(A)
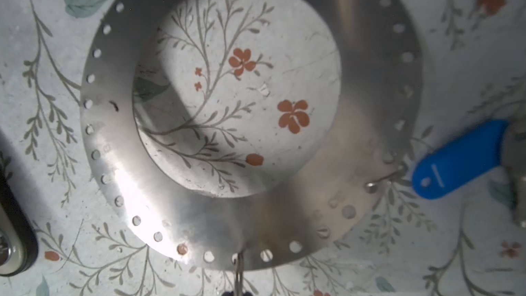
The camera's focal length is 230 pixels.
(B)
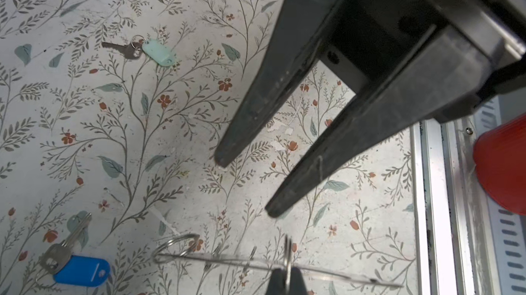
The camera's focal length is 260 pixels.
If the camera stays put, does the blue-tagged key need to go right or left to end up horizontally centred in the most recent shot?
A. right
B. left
A
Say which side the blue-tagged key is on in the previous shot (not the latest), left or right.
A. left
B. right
B
